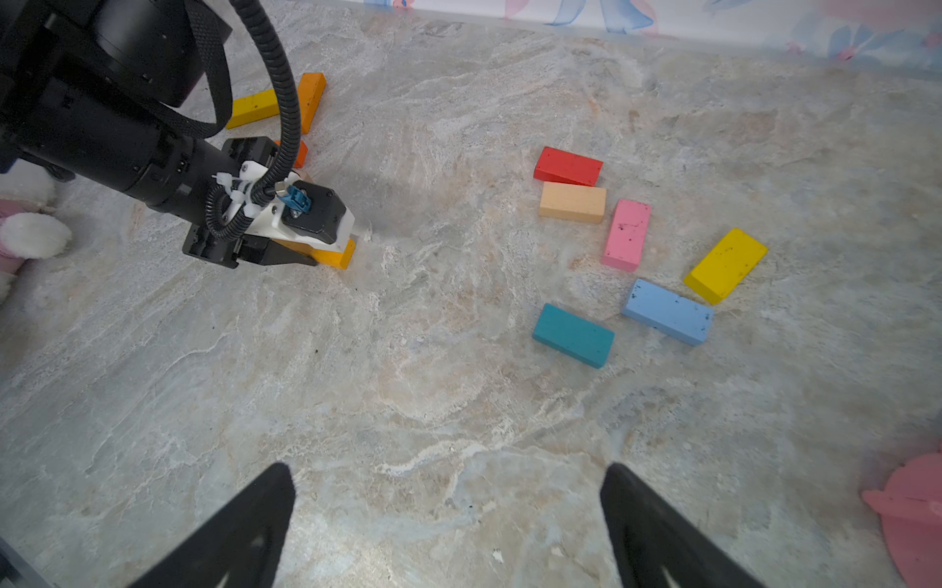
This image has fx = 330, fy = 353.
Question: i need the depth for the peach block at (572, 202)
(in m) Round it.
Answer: approx. 0.32 m

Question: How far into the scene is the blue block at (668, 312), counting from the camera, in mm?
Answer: approx. 272 mm

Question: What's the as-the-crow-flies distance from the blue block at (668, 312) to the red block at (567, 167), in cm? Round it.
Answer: approx. 16 cm

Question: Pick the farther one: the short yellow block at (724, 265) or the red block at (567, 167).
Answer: the red block

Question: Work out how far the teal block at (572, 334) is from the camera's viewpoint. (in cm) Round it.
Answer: approx. 28 cm

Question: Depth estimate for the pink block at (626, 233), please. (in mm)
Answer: approx. 301 mm

